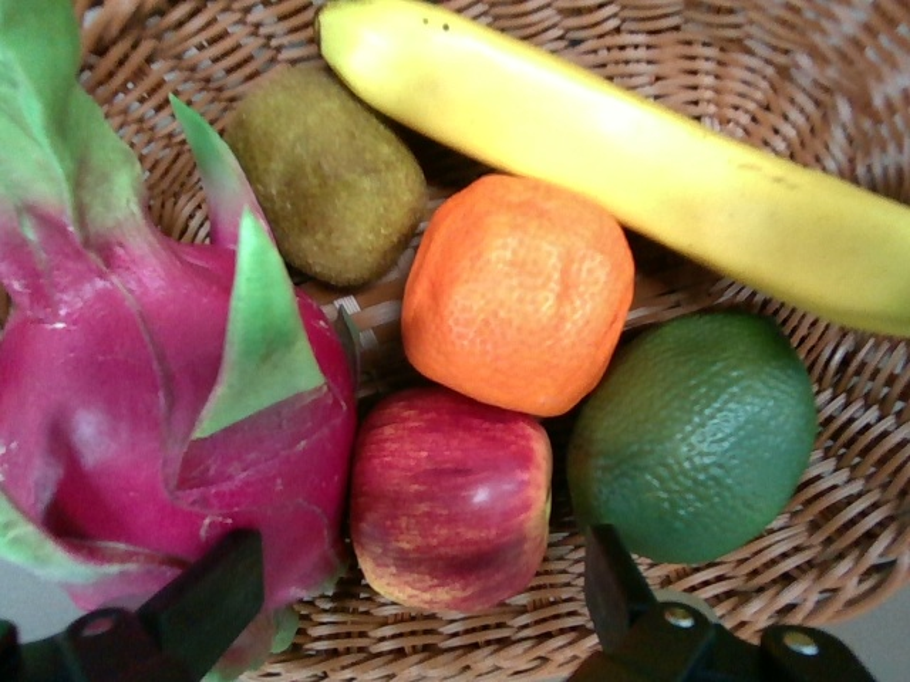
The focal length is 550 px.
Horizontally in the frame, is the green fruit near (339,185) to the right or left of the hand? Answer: left
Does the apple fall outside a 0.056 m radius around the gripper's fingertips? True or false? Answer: false
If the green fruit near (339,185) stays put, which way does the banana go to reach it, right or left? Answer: left
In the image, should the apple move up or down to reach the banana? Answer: up
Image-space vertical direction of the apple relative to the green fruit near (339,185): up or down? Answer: down
